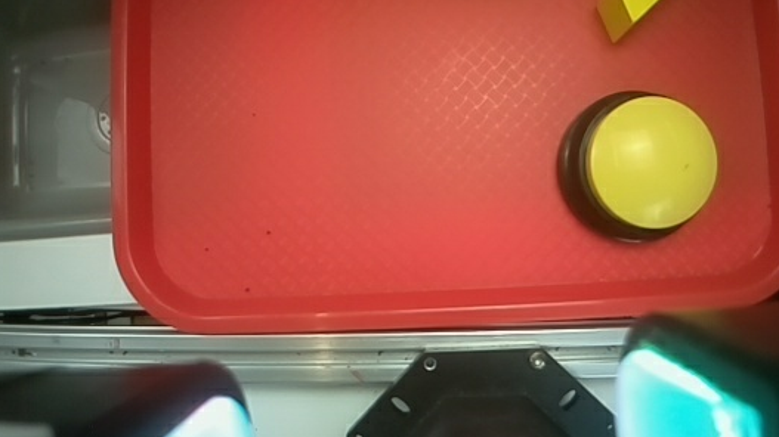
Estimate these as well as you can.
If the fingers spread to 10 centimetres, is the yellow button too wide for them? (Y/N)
N
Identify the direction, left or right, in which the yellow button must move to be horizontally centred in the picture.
Left
